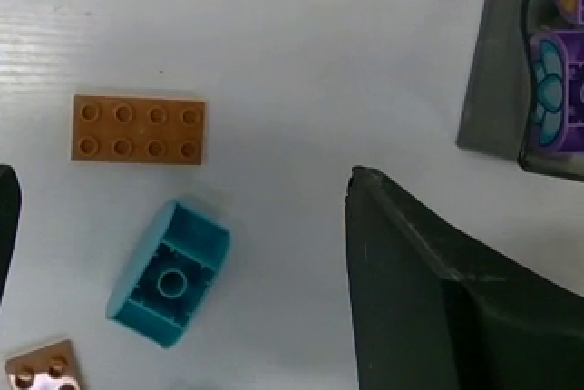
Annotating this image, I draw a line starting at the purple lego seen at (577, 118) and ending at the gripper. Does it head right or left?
left
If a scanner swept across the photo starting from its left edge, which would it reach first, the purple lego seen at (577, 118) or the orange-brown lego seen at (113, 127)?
the orange-brown lego
